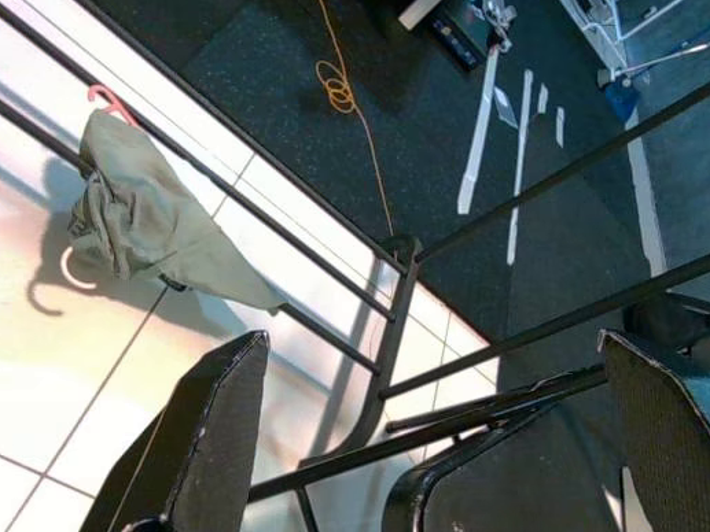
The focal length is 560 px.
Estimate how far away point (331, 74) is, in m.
1.318
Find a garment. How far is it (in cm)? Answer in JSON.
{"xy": [136, 218], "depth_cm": 68.6}
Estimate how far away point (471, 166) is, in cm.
163.0
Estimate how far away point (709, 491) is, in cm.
7.5
